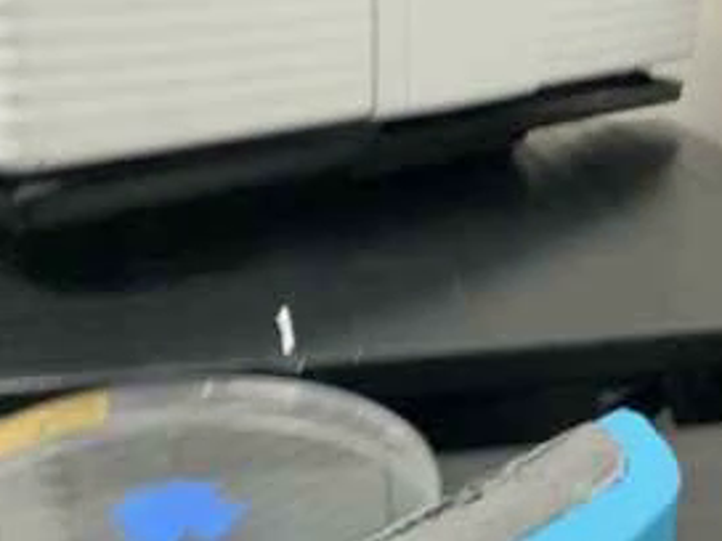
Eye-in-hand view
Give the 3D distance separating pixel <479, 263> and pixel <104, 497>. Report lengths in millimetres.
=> approx. 171 millimetres
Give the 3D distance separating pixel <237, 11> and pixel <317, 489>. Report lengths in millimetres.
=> approx. 175 millimetres
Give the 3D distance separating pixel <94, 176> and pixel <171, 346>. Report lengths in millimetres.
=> approx. 61 millimetres
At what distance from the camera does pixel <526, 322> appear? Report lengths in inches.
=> approx. 12.2 inches
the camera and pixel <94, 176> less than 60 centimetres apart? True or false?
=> true
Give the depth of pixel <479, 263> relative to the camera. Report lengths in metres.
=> approx. 0.357 metres
